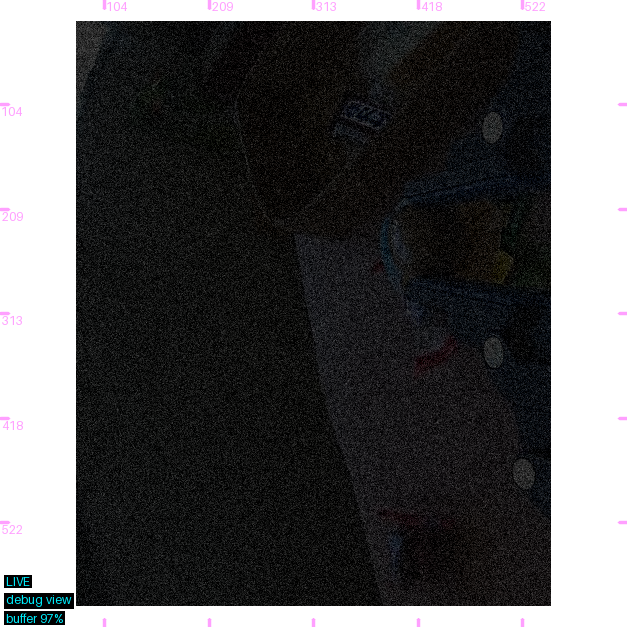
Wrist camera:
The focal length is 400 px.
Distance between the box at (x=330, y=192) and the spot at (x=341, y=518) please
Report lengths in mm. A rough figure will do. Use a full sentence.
The 3D distance between the box at (x=330, y=192) and the spot at (x=341, y=518) comes to 661 mm.
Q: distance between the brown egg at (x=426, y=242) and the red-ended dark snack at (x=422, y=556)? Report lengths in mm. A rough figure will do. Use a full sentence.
The distance of the brown egg at (x=426, y=242) from the red-ended dark snack at (x=422, y=556) is about 193 mm.
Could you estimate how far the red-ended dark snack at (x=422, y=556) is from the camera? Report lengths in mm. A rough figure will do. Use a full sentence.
The estimated depth of the red-ended dark snack at (x=422, y=556) from the camera is 203 mm.
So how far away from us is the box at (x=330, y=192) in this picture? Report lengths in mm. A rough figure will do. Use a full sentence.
From the lens, the box at (x=330, y=192) is about 233 mm away.
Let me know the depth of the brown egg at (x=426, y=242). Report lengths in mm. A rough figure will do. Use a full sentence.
The brown egg at (x=426, y=242) is at a depth of 113 mm.
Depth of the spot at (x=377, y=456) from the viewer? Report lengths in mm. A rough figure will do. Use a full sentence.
As far as I can tell, the spot at (x=377, y=456) is 268 mm from the camera.
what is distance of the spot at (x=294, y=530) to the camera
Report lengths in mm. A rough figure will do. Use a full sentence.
The estimated depth of the spot at (x=294, y=530) from the camera is 630 mm.
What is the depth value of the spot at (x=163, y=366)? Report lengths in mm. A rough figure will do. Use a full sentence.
The distance between the lens and the spot at (x=163, y=366) is 619 mm.
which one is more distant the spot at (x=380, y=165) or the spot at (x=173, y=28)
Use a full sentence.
For the spot at (x=380, y=165) versus the spot at (x=173, y=28), the deeper object is the spot at (x=173, y=28).
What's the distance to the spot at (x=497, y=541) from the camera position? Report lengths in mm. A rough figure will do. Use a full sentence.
Along the camera's viewing axis, the spot at (x=497, y=541) is 193 mm out.
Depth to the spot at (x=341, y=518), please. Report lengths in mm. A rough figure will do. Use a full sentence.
As far as I can tell, the spot at (x=341, y=518) is 698 mm from the camera.
